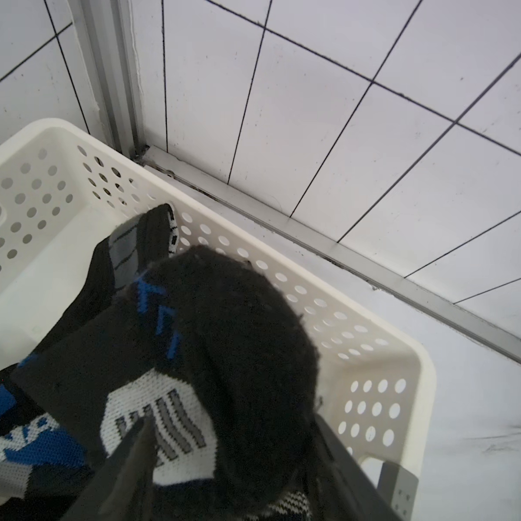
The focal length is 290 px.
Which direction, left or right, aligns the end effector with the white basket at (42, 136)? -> left
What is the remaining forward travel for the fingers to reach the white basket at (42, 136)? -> 6.0 in
